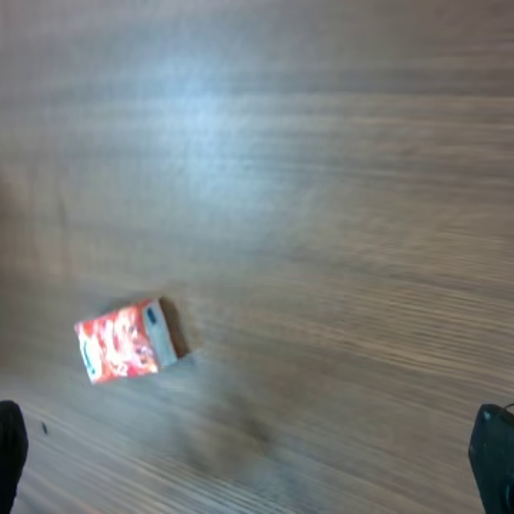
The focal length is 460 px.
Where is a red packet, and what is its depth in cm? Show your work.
Pixel: (124, 337)
Opposite edges: (114, 311), (136, 376)
Size in the image = sqrt((136 - 114)^2 + (376 - 311)^2) = 69 px
Physical size ≈ 5.0 cm
Distance = focal length * physical size / size in the image = 460 * 5.0 / 69 = 33.3 cm
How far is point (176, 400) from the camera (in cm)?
36.2
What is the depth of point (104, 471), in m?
0.418
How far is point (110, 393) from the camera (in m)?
0.398
